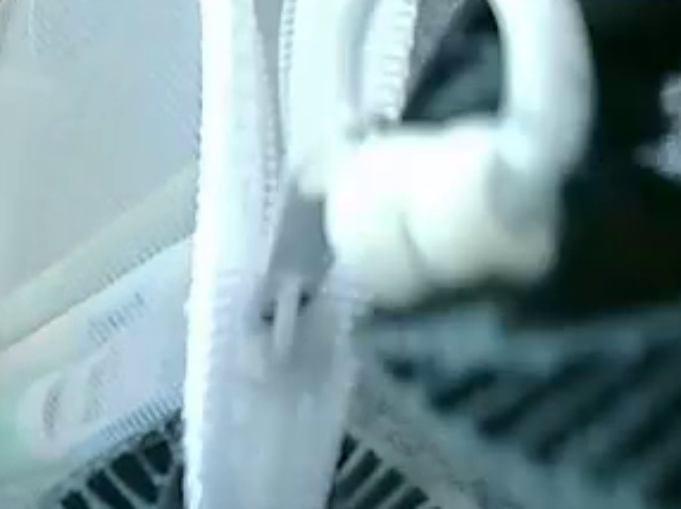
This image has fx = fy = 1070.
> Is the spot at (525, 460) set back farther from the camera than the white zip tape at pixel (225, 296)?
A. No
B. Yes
A
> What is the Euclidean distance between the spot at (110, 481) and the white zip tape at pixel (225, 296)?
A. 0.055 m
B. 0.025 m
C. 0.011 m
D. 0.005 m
B
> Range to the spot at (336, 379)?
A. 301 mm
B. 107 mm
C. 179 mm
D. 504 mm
B
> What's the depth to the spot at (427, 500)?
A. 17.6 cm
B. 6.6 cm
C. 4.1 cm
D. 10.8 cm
D
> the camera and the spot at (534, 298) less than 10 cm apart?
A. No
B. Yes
B
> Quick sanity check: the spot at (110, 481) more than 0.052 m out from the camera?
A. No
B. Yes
B
